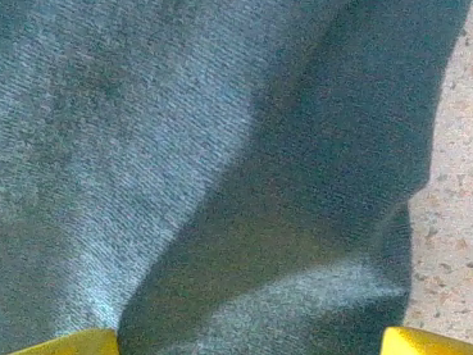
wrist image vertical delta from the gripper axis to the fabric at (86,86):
Up 4.3 centimetres
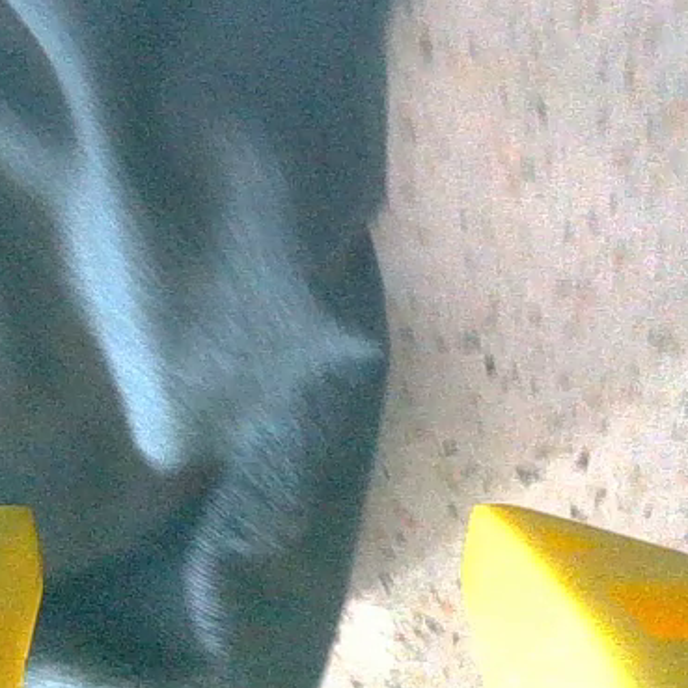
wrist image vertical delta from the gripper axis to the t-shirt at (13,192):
Up 3.0 centimetres
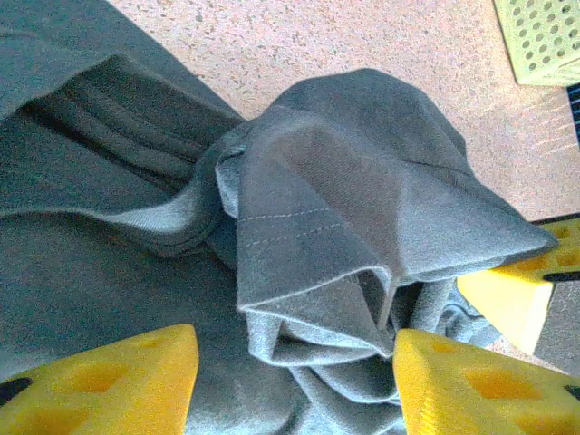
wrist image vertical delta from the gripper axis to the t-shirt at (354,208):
Up 2.5 centimetres
